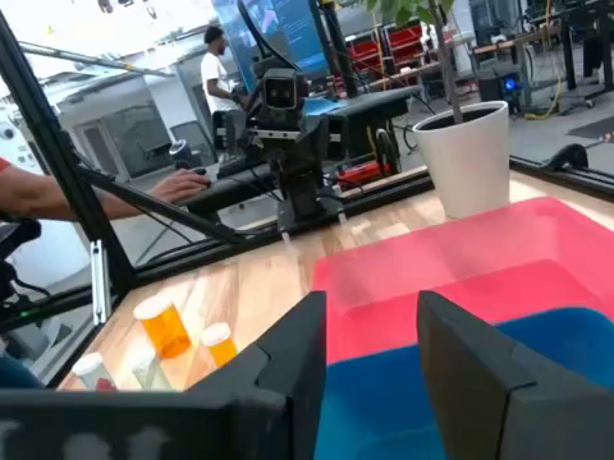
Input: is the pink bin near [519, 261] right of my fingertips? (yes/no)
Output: Yes.
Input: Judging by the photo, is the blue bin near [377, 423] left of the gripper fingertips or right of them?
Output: Right.
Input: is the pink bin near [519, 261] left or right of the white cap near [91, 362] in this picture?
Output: Right.
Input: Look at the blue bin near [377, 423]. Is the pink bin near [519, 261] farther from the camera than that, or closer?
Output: Farther.
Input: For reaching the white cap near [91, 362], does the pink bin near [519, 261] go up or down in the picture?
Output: Down.
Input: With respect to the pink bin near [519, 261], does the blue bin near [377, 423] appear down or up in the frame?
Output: Down.
